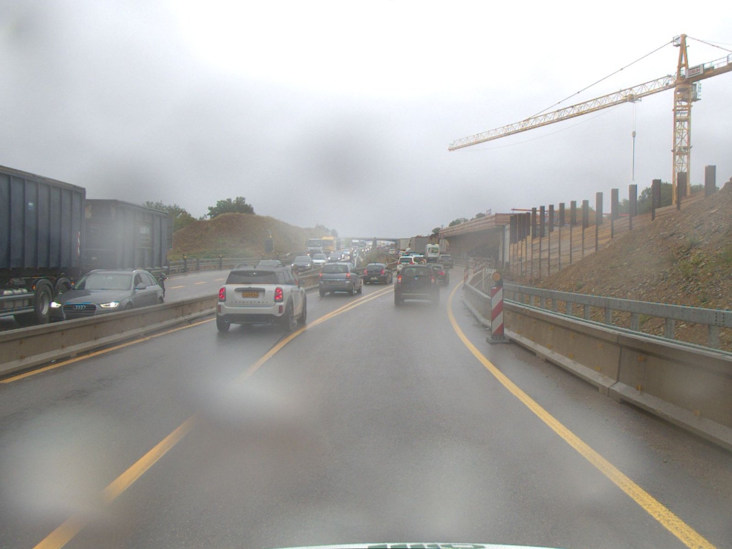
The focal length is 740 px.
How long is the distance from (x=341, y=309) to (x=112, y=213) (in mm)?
8749

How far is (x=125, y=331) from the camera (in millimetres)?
15603

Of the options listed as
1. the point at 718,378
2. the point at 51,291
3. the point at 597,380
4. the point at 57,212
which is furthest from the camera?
the point at 57,212

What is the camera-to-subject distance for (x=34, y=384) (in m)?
9.86

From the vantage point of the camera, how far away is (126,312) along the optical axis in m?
15.8

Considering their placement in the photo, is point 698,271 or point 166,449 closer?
point 166,449

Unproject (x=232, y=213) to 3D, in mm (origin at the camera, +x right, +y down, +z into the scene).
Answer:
(-3079, -1346, 17176)

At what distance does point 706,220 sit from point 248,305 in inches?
638

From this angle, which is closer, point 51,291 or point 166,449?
point 166,449

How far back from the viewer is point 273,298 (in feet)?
56.6

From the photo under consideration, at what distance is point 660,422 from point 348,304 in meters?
22.9

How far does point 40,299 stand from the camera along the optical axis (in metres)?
18.3

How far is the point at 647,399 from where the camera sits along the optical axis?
8.34m

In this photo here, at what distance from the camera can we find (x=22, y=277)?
17.7m

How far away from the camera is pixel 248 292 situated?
56.2 feet

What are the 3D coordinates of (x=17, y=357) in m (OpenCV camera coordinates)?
(-5.10, 1.15, 10.98)

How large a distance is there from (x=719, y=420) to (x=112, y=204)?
23.6 metres

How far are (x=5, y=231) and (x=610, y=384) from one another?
48.1 feet

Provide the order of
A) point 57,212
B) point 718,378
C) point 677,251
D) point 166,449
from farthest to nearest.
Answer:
point 677,251
point 57,212
point 718,378
point 166,449

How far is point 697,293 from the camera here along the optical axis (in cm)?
1785

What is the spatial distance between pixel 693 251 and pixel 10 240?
1873 cm

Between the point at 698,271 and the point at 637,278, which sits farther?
the point at 637,278

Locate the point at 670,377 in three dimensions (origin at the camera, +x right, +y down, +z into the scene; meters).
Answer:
(3.26, 1.05, 7.84)
